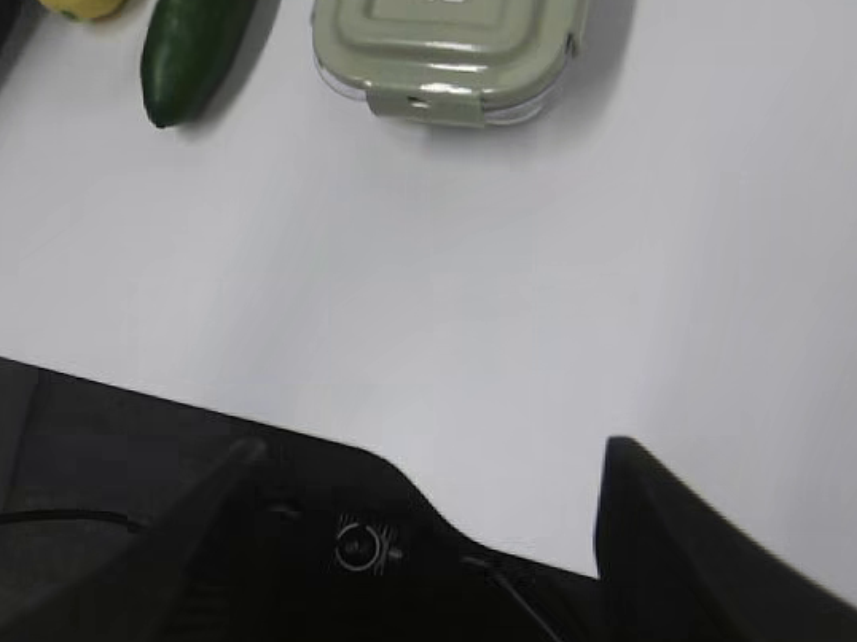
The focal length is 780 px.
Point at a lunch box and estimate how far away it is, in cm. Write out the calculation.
Position in the image: (443, 40)
Opposite edges: (314, 52), (575, 52)
Size in pixels = 575 − 314 = 261 px
Actual size ≈ 9.9 cm
Depth = focal length × actual size ÷ size in pixels = 780 × 9.9 ÷ 261 = 29.6 cm
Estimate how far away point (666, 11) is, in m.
0.334
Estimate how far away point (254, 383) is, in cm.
34.2
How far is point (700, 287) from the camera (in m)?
0.309
